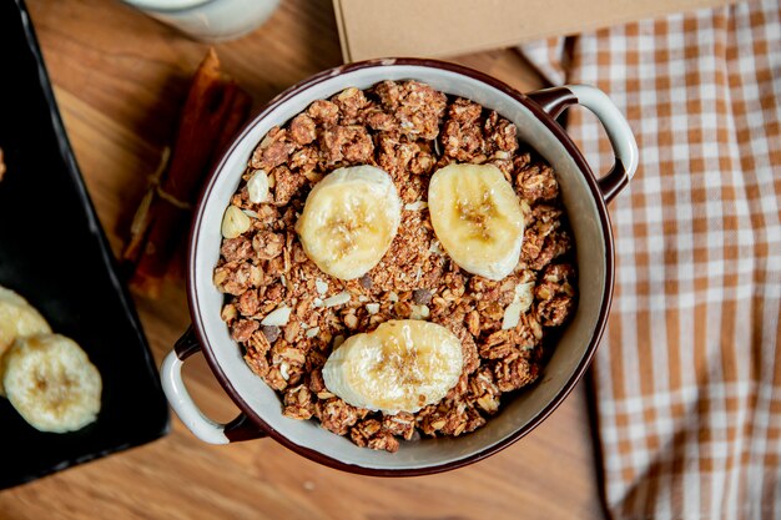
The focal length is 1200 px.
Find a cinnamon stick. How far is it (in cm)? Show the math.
Location: (186, 171)
Edge pixels: (139, 291), (216, 54)
Size in the image = √((216 - 139)² + (291 - 54)²) = 249 px
Actual size ≈ 8.8 cm
Depth = focal length × actual size / size in the image = 1200 × 8.8 / 249 = 42.4 cm
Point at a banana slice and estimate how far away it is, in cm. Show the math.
Location: (396, 367)
Edge pixels: (323, 379), (462, 356)
Size in the image = √((462 - 323)² + (379 - 356)²) = 141 px
Actual size ≈ 4.3 cm
Depth = focal length × actual size / size in the image = 1200 × 4.3 / 141 = 36.6 cm
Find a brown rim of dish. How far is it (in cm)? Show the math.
Location: (528, 424)
Edge pixels: (213, 372), (588, 166)
Size in the image = √((588 - 213)² + (372 - 166)²) = 428 px
Actual size ≈ 12.7 cm
Depth = focal length × actual size / size in the image = 1200 × 12.7 / 428 = 35.6 cm
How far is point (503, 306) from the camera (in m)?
0.373
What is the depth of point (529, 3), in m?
0.410
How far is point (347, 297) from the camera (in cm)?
37.3
